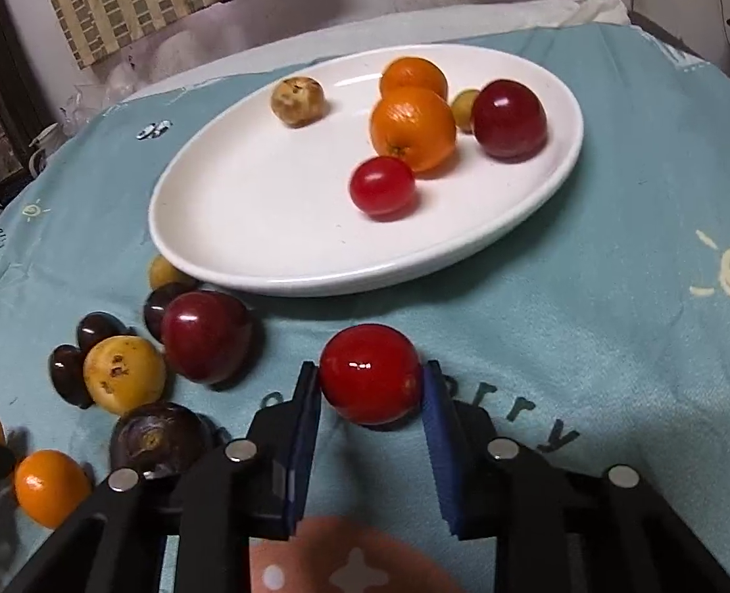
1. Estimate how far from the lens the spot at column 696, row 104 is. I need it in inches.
~7.1in.
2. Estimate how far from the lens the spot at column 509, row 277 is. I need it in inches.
~6.0in.
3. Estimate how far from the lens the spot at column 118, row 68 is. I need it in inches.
~40.1in.
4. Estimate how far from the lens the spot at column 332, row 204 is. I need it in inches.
~8.4in.
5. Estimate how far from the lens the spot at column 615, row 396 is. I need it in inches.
~4.2in.
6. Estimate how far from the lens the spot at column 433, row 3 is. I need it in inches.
~31.1in.
